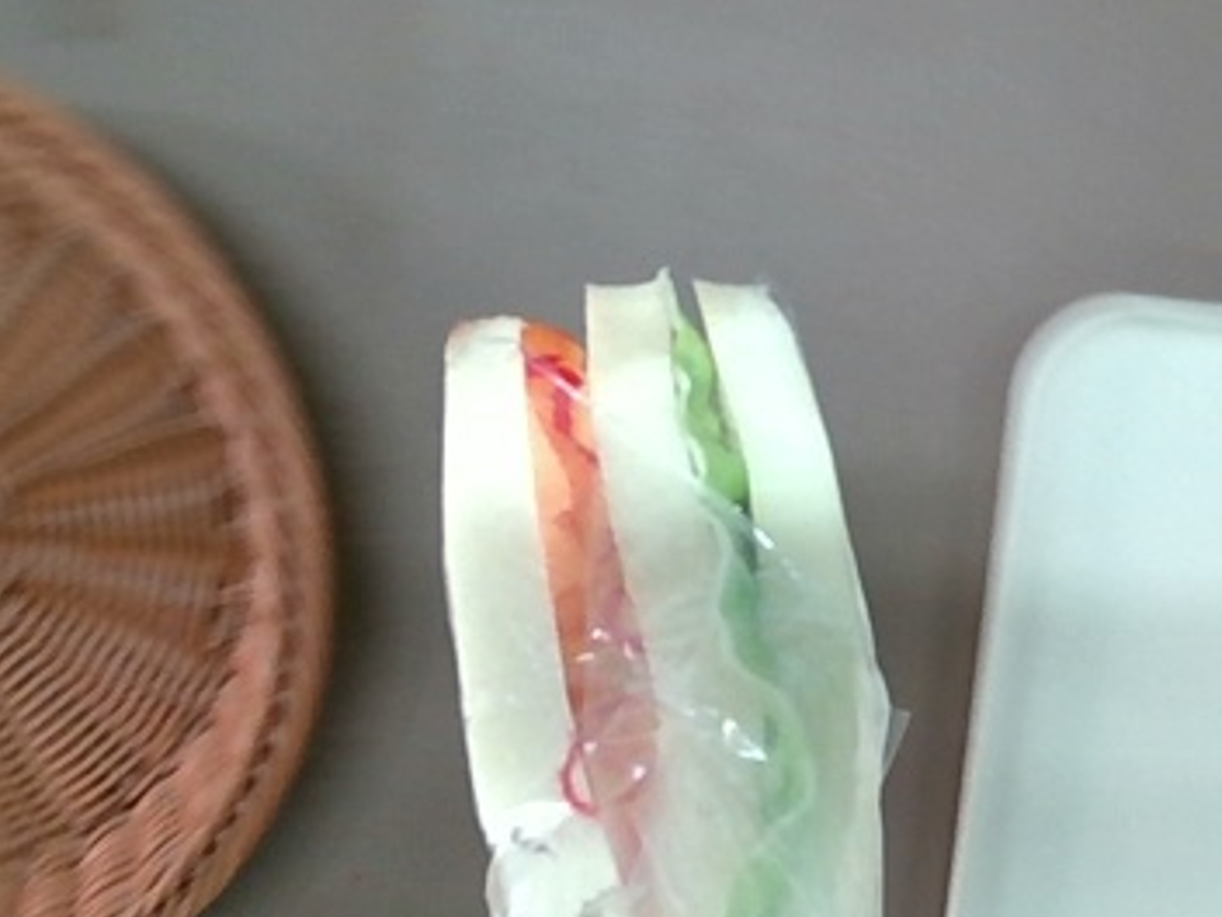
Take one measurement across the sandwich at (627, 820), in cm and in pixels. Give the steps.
Physical size ≈ 4.1 cm
Edge pixels: (484, 834), (878, 797)
Apparent size = √((878 − 484)² + (834 − 797)²) = 396 px
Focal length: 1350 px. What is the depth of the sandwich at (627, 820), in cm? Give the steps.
Distance from the camera = focal length × physical size / apparent size = 1350 × 4.1 / 396 = 14.0 cm
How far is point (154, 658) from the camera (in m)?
0.42
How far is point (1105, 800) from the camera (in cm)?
44.4
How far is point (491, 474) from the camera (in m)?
0.16
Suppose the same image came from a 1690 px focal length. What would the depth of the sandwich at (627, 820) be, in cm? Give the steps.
Distance from the camera = focal length × physical size / apparent size = 1690 × 4.1 / 396 = 17.5 cm
